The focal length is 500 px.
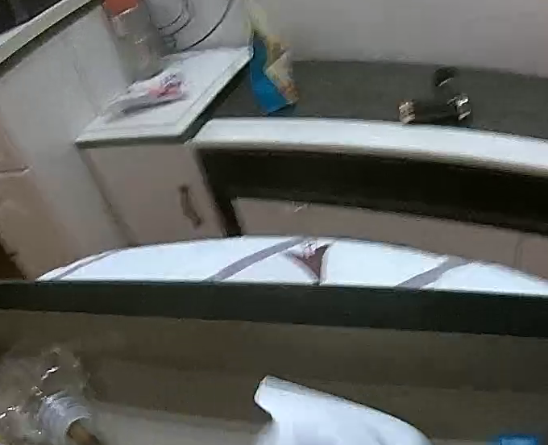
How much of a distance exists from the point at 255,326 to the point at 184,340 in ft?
0.103

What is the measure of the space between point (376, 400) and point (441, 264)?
83 millimetres

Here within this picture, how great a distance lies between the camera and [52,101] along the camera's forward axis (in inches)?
39.20

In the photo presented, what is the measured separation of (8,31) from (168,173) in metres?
0.503

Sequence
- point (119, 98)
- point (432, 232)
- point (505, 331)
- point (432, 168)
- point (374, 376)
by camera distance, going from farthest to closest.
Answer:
point (119, 98) > point (432, 232) > point (432, 168) > point (374, 376) > point (505, 331)

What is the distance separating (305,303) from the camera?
6.17 inches

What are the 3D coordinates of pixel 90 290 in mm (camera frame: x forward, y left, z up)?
(181, 70, -23)

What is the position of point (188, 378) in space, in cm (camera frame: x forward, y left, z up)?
(18.8, 3.4, -6.0)

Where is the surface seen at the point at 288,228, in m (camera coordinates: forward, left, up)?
(1.048, -0.029, -0.013)

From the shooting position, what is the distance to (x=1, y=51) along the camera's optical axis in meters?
0.845

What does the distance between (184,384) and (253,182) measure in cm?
82.4

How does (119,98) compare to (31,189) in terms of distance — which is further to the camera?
(119,98)

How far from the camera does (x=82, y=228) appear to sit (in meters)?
1.123

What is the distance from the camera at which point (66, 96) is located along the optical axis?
1029 millimetres

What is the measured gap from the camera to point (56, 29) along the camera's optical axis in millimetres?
973

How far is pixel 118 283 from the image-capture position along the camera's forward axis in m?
0.175

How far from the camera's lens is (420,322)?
14.8 centimetres

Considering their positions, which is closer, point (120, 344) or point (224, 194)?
point (120, 344)

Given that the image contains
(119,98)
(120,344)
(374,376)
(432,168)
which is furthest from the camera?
(119,98)

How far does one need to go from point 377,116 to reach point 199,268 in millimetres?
732

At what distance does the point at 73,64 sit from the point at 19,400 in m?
1.020

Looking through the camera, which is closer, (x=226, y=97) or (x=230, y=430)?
(x=230, y=430)

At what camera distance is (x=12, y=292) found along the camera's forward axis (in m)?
0.195
